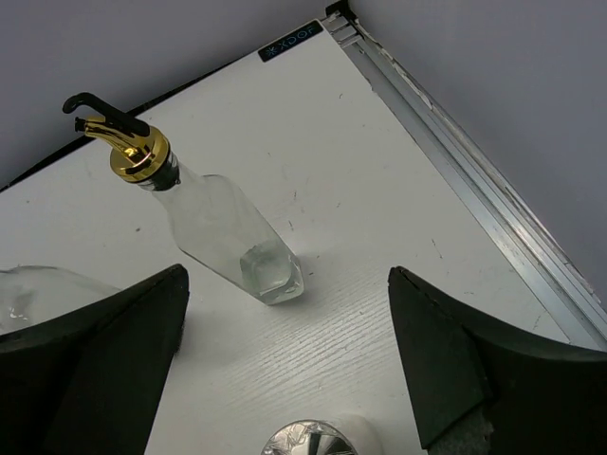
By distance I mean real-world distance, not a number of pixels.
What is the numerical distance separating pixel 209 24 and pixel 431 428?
0.626 m

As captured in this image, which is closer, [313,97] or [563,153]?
[563,153]

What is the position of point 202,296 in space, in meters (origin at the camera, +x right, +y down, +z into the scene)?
(-0.125, 0.078, 0.457)

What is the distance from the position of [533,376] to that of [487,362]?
14 mm

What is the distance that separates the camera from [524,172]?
1.345 ft

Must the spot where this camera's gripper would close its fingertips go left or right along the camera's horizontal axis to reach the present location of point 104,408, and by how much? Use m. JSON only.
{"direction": "left", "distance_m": 0.041}

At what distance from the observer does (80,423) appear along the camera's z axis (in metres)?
0.078

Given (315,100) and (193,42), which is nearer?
(315,100)

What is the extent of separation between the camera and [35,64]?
531 mm

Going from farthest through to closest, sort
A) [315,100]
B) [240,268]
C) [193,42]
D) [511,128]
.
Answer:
[193,42] > [315,100] > [511,128] > [240,268]

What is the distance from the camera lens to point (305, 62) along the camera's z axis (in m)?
0.569

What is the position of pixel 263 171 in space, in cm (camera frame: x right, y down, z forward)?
(-5.6, -8.5, 50.8)

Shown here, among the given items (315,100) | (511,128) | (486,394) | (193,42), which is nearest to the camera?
(486,394)

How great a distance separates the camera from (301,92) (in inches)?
21.53

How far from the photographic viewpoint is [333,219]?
17.80 inches

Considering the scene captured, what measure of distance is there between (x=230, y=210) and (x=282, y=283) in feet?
0.447

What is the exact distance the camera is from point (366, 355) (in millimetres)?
381

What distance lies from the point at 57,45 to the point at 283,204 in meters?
0.398

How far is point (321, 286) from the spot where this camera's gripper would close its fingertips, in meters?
0.279

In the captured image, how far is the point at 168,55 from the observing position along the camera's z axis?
588mm

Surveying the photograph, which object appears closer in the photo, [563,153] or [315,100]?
[563,153]

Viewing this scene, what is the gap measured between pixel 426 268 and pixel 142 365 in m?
0.343

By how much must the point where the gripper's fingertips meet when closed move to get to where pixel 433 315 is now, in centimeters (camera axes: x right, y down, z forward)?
(4.1, 0.5, -5.1)

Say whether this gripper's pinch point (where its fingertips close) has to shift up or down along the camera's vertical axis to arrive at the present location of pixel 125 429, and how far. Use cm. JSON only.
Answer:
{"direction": "down", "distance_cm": 3.6}

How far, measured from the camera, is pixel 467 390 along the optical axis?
0.079m

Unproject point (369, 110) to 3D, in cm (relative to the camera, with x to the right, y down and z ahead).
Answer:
(8.9, -16.7, 50.3)

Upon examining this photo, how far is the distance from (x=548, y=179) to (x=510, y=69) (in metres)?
0.118
